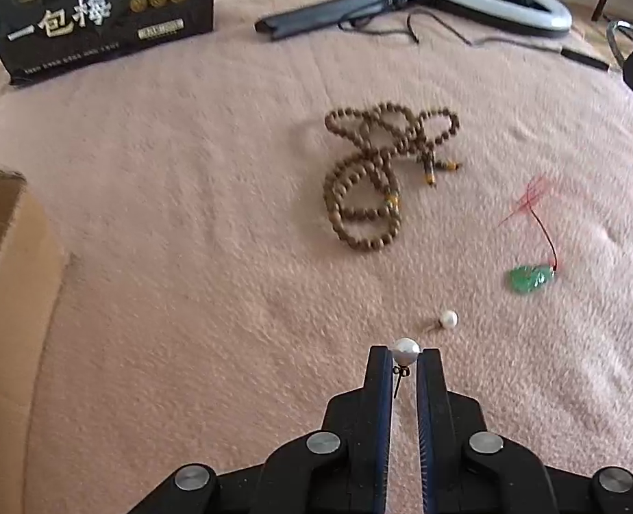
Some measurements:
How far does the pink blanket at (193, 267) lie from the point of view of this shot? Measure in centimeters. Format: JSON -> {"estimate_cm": 23}
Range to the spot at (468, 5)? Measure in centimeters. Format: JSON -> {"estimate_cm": 42}
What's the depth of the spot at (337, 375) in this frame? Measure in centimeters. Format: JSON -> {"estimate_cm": 19}
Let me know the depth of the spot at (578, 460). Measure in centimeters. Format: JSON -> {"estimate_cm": 16}
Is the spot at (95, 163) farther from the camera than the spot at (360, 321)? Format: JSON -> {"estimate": true}
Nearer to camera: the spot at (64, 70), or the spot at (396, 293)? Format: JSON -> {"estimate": "spot at (396, 293)"}
